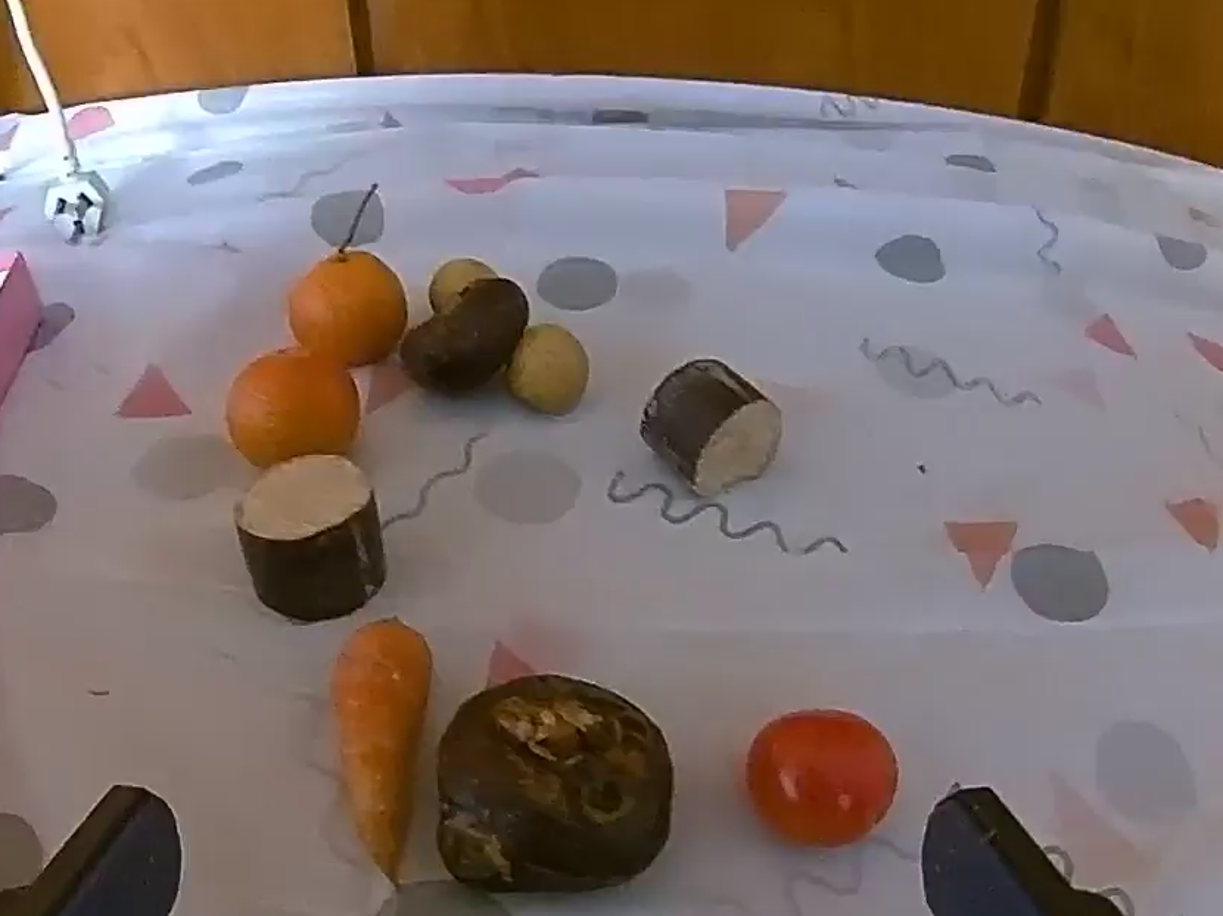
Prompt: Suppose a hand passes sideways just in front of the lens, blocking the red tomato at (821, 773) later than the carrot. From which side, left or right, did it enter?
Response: left

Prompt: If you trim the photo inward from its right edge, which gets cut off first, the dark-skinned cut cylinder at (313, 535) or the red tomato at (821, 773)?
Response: the red tomato

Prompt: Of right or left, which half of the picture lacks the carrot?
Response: right

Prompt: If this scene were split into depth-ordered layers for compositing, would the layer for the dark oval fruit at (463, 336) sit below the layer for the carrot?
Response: yes

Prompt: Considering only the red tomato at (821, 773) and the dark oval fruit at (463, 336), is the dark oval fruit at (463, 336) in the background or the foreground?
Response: the background

